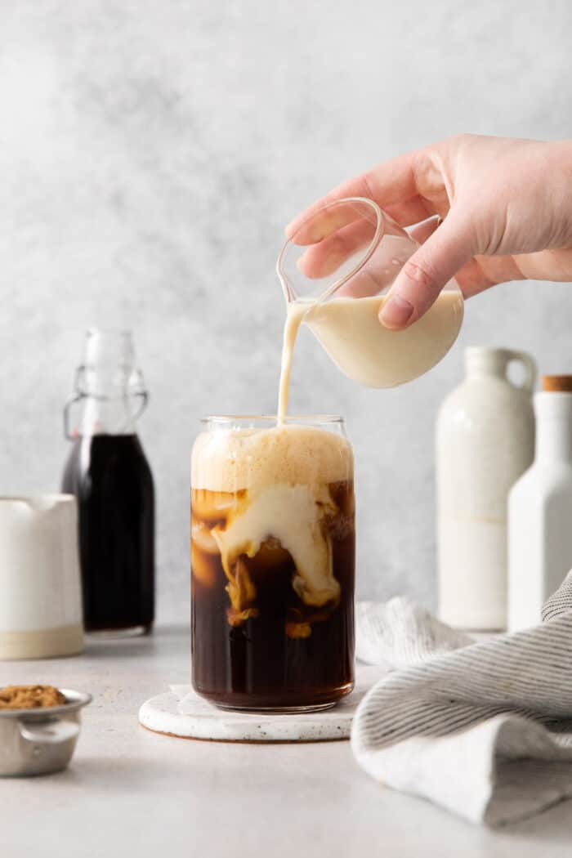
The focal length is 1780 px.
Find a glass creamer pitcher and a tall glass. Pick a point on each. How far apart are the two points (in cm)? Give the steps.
Glass creamer pitcher: at (358, 292), depth: about 81.4 cm
Tall glass: at (271, 563), depth: about 78.3 cm
Offset across the image: about 12.8 cm
Depth offset = 81.4 - 78.3 = 3.1 cm
Total distance = sqrt(offset across the image^2 + depth offset^2) = sqrt(12.8^2 + 3.1^2) = 13.2 cm
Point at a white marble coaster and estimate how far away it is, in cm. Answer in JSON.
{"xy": [247, 725], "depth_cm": 77.9}
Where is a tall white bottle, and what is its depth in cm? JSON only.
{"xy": [480, 485], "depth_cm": 113.5}
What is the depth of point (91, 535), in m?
1.098
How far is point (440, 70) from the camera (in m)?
1.413
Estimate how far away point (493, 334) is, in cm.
143.3
